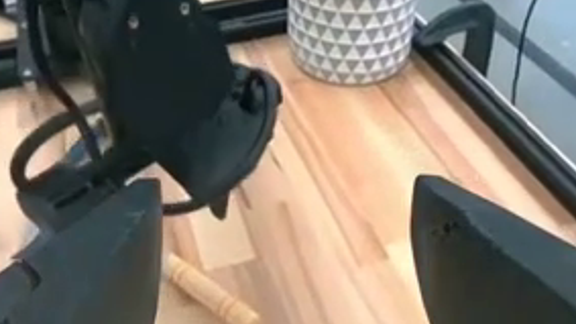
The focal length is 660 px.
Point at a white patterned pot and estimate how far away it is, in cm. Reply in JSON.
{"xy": [349, 9], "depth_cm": 63.2}
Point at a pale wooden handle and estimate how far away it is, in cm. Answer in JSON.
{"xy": [186, 278], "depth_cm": 48.2}
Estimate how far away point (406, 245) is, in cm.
51.2
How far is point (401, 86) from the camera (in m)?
0.679
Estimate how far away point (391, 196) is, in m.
0.555
